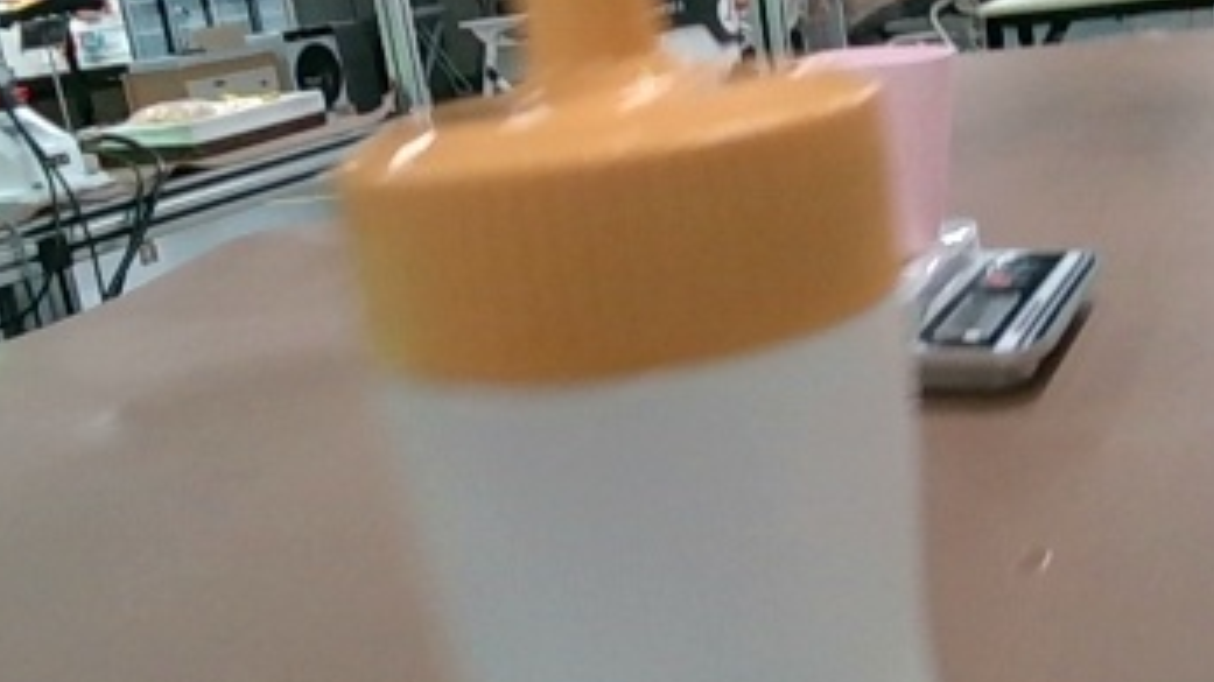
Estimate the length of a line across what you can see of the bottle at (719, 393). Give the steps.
True size ~ 4.7 cm
Opposite edges: (393, 442), (909, 366)
Size in pixels = sqrt((909 - 393)**2 + (442 - 366)**2) = 522 px
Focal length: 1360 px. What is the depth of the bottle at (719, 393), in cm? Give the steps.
Distance from the camera = focal length * true size / size in pixels = 1360 * 4.7 / 522 = 12.2 cm
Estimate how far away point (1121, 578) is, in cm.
35.4
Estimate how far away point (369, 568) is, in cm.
42.7
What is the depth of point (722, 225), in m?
0.100
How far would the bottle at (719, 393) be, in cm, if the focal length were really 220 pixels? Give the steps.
Distance from the camera = focal length * true size / size in pixels = 220 * 4.7 / 522 = 2.0 cm
